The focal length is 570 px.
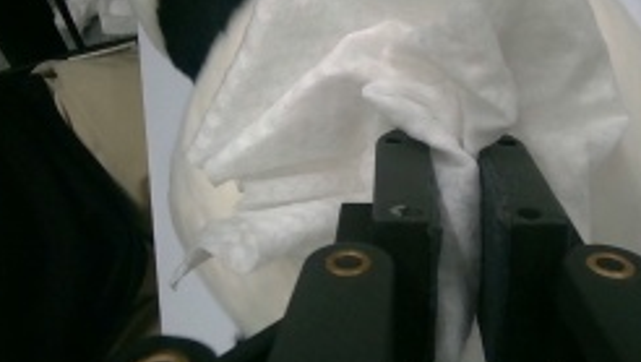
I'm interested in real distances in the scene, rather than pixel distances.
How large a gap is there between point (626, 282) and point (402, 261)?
28 millimetres

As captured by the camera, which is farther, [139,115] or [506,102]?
[139,115]

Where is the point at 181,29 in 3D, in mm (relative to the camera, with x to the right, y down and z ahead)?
(-39, -43, 163)

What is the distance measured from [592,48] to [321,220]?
0.197 feet

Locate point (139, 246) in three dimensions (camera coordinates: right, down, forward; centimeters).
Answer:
(-10.8, 3.8, 36.2)

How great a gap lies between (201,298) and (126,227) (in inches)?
6.35

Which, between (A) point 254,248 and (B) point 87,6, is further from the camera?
(B) point 87,6

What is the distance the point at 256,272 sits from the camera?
11.6 centimetres

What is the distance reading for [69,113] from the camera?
1.280 feet

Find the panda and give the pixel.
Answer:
(621, 66)

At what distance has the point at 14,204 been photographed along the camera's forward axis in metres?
0.336

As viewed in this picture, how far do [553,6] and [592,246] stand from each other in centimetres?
4.4

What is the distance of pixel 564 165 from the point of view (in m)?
0.106

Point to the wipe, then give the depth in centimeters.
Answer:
[423, 37], 9.1 centimeters

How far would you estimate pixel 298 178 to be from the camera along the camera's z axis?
0.365 ft

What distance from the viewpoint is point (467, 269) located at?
0.089 meters

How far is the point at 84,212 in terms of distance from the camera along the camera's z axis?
35.3cm

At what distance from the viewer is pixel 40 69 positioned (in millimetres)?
437

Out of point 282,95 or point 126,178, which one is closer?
point 282,95
